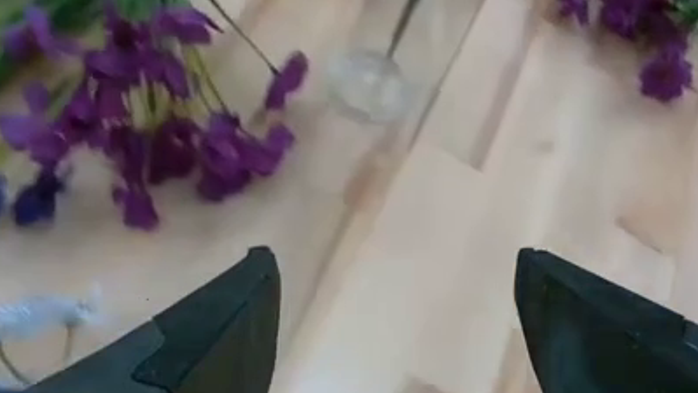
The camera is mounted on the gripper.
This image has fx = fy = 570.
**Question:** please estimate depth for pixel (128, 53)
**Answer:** 248 millimetres

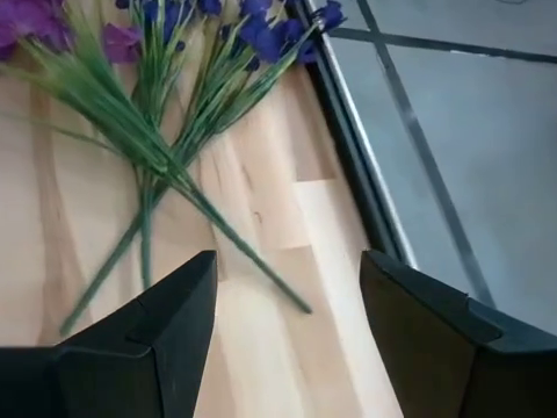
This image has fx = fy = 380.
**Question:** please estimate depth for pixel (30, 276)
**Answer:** 218 millimetres

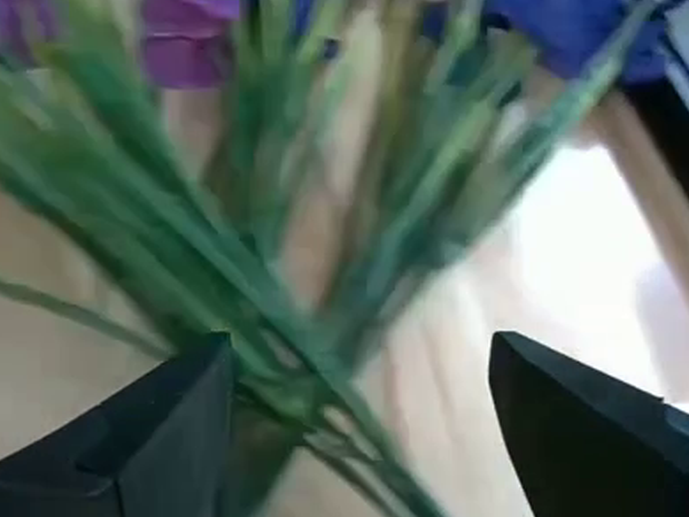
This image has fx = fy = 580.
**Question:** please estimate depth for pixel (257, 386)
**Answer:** 121 millimetres

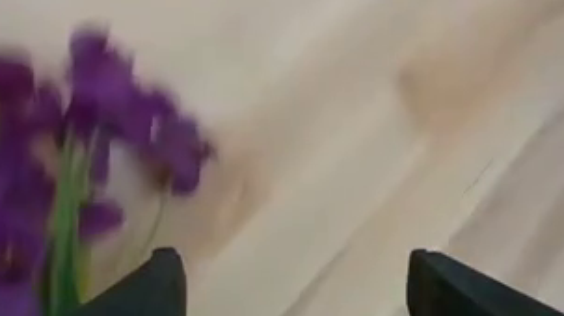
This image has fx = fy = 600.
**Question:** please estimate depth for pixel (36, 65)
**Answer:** 211 millimetres

